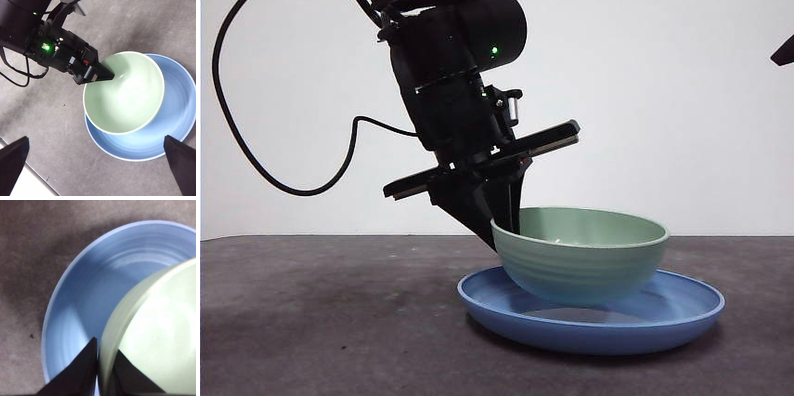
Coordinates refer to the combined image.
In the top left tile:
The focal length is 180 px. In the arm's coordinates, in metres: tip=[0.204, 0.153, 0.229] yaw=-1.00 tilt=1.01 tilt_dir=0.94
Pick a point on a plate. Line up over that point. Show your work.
Plate: pixel (179, 122)
Going straight down, the gripper lands at: (164, 179)
Error right in the picture: about 0.039 m
Error up in the picture: about 0.081 m
Picture right, in the arm's axes = (cos(yaw), sin(yaw)) = (cos(-1.00), sin(-1.00)) = (0.540, -0.841)
Picture up, in the arm's axes = (-sin(yaw), cos(yaw)) = (0.841, 0.540)
Move = error right * picture right + error up * picture up = 0.039 * (0.540, -0.841) + 0.081 * (0.841, 0.540) = (0.089, 0.011) m
New position = tip + move = (0.204, 0.153) + (0.089, 0.011) = (0.293, 0.164) m
Distance to move = sqrt(0.089^2 + 0.011^2) = 0.090 m
Lined up to begin with (within 0.02 m)? 0.090 >= 0.02, so no
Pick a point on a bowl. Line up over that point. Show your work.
Bowl: pixel (126, 94)
Going straight down, the gripper lands at: (164, 179)
Error right in the picture: about -0.035 m
Error up in the picture: about 0.143 m
Picture right, in the arm's axes = (cos(yaw), sin(yaw)) = (cos(-1.00), sin(-1.00)) = (0.540, -0.841)
Picture up, in the arm's axes = (-sin(yaw), cos(yaw)) = (0.841, 0.540)
Move = error right * picture right + error up * picture up = -0.035 * (0.540, -0.841) + 0.143 * (0.841, 0.540) = (0.101, 0.107) m
New position = tip + move = (0.204, 0.153) + (0.101, 0.107) = (0.305, 0.260) m
Distance to move = sqrt(0.101^2 + 0.107^2) = 0.147 m
Lined up to begin with (within 0.02 m)? 0.147 >= 0.02, so no
